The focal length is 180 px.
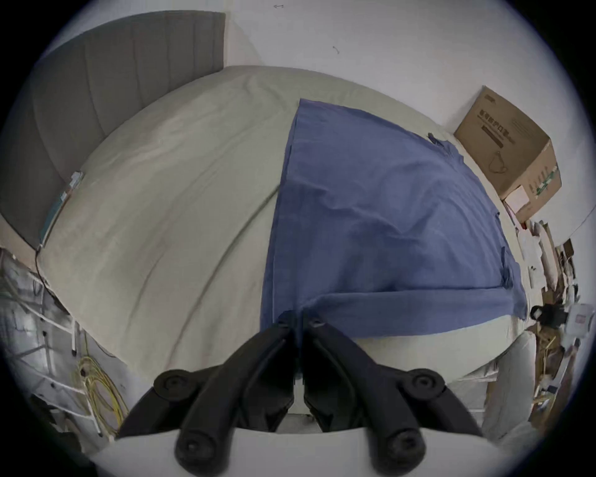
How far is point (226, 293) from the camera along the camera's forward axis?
0.126m

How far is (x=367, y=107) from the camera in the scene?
415mm

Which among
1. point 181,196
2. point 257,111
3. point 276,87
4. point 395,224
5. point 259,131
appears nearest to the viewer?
point 181,196

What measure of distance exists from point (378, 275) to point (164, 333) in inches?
7.77

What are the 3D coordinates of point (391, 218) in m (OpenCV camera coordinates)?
(0.113, -0.025, 0.194)

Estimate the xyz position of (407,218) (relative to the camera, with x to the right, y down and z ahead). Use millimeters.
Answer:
(139, -27, 197)

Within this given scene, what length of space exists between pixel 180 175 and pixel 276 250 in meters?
0.149

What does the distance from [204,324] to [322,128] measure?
0.321m

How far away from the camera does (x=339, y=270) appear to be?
0.520ft

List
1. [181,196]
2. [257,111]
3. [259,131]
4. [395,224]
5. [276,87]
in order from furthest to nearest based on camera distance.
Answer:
[276,87], [257,111], [259,131], [395,224], [181,196]

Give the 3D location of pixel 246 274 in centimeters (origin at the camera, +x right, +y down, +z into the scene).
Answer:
(-4.1, 2.8, 13.5)

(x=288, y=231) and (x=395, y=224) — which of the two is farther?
(x=395, y=224)

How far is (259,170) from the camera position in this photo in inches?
7.55

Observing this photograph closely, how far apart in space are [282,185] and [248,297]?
0.390ft

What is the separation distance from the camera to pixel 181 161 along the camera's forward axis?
18.3 centimetres

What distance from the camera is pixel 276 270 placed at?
0.143m

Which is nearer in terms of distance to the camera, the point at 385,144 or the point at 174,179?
the point at 174,179

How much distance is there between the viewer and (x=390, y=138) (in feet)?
1.001

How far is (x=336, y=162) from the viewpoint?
22.2 cm

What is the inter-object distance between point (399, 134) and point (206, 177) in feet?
1.398

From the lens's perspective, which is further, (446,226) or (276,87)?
(276,87)

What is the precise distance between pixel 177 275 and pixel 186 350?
61 millimetres

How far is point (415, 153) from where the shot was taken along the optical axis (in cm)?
30.0
